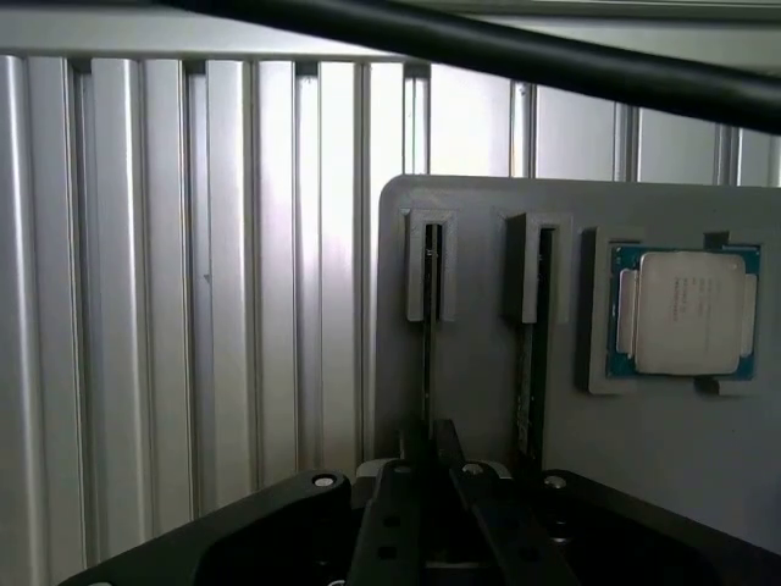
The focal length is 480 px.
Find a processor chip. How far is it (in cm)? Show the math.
Location: (685, 304)
Edges: (613, 310), (753, 314)
Size in the image = √((753 - 613)² + (314 - 310)²) = 140 px
Actual size ≈ 5.0 cm
Depth = focal length × actual size / size in the image = 480 × 5.0 / 140 = 17.1 cm
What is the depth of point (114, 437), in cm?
17.8
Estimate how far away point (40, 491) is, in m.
0.178
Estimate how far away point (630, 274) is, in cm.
16.1
